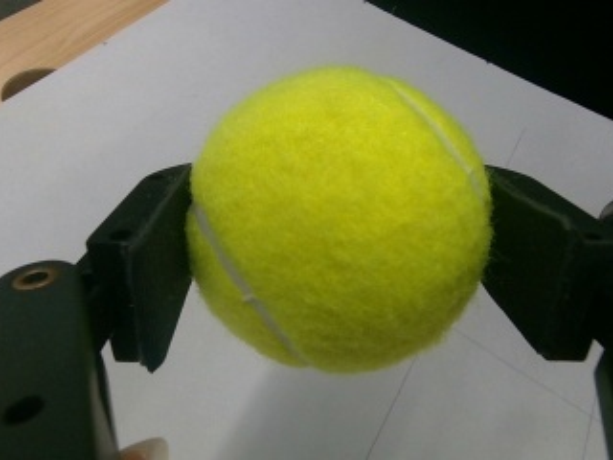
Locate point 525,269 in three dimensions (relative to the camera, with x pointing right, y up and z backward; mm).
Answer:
(48, -9, -91)

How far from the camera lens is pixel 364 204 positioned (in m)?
0.081

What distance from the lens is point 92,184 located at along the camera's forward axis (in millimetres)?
245

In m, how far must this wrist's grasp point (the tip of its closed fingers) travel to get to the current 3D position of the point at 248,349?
0.124

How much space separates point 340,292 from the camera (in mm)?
83

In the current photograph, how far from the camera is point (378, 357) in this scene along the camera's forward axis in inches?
3.50

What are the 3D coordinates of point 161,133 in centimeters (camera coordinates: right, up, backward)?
(-9.5, 6.4, -27.4)

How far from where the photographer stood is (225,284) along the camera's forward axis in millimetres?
91

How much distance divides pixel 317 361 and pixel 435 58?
344 mm

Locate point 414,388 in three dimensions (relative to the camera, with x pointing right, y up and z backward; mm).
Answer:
(55, -80, -211)

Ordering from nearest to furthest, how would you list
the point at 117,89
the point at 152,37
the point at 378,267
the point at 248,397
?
the point at 378,267 < the point at 248,397 < the point at 117,89 < the point at 152,37

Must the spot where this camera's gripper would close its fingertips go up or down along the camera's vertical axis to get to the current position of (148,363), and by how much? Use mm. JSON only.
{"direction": "down", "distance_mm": 32}

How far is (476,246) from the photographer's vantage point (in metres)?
0.090

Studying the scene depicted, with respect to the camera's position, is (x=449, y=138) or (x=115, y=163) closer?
(x=449, y=138)

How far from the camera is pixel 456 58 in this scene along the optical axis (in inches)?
14.43

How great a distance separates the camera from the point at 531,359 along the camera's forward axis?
0.228 metres

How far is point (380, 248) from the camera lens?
8.1 centimetres

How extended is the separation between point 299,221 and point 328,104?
0.026 m

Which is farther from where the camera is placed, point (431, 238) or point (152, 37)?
point (152, 37)

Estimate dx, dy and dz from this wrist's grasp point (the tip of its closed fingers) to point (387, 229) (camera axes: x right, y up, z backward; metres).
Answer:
(0.011, -0.004, 0.026)

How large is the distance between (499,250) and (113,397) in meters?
0.175

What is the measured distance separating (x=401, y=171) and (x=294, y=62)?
0.917ft

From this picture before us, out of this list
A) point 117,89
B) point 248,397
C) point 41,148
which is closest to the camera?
point 248,397

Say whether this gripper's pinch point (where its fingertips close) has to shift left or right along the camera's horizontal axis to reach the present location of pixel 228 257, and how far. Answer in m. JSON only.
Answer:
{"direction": "left", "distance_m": 0.021}

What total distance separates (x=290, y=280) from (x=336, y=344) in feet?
0.054

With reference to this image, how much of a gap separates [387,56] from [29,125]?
0.274m

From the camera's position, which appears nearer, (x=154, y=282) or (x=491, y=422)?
(x=154, y=282)
